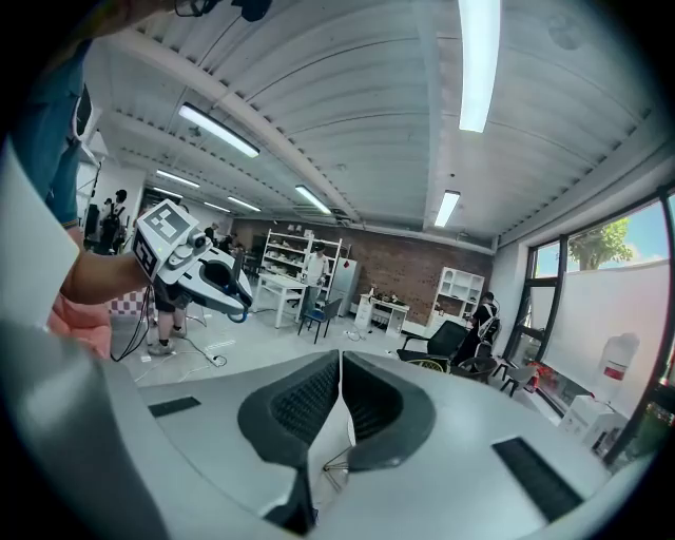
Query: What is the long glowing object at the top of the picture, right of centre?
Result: It is a ceiling light.
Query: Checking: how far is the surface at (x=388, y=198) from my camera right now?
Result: 11.0 ft.
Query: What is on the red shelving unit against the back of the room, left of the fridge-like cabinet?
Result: The shelving unit is white, not red.
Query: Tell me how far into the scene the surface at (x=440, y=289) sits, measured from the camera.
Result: 12.3 ft.
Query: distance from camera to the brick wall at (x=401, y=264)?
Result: 14.6 ft.
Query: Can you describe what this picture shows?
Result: A wide fisheye view over a gripper's dark ridged fingers shows a workshop-like room with several people, desks, chairs, shelves and large windows, while a hand on the left holds a device with a black-and-white square marker.
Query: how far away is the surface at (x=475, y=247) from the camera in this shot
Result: 11.1 ft.
